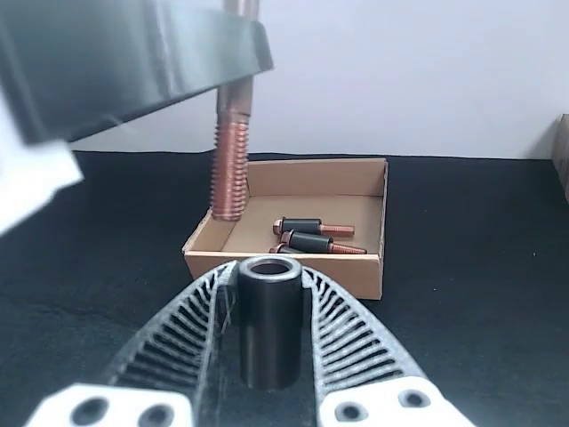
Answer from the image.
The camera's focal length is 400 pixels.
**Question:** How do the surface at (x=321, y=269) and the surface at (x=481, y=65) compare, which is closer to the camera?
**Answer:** surface at (x=321, y=269)

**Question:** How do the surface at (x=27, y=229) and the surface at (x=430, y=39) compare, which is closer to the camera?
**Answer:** surface at (x=430, y=39)

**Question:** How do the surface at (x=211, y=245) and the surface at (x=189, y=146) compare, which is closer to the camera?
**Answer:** surface at (x=211, y=245)

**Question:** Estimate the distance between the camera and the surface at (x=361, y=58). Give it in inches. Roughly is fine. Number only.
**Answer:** 17

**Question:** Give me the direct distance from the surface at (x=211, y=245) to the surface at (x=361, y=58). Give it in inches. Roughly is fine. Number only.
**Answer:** 10

